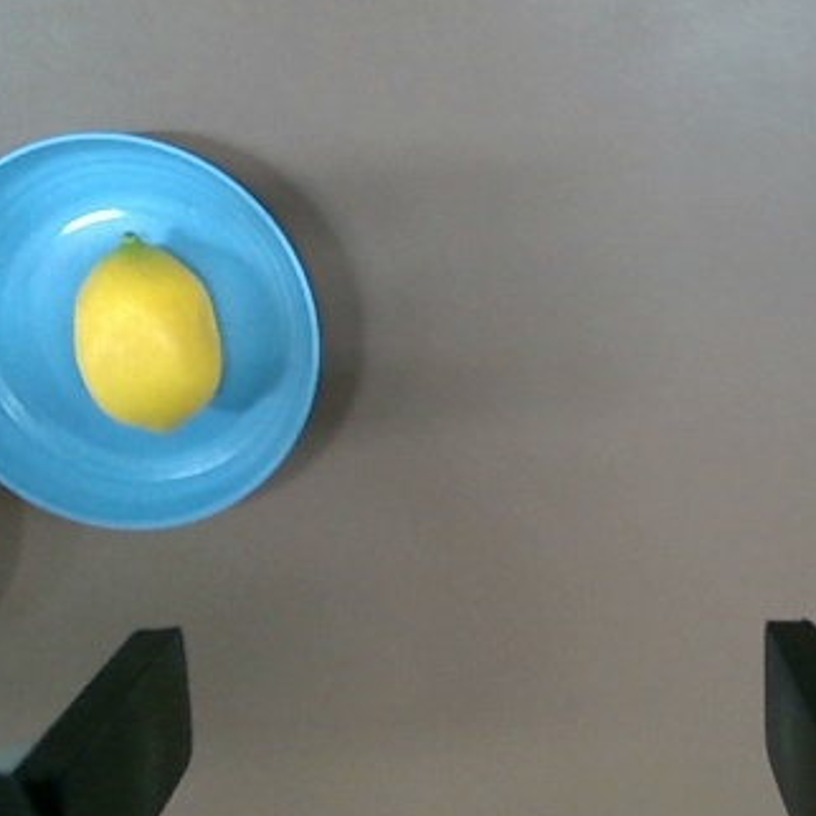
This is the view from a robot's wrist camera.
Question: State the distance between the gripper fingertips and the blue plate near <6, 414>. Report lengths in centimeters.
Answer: 40.2

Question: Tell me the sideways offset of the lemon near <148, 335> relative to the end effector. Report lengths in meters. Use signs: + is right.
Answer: -0.157

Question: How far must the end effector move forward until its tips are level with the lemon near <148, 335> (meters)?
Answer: 0.261

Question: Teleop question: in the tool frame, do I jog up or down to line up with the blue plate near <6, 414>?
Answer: down

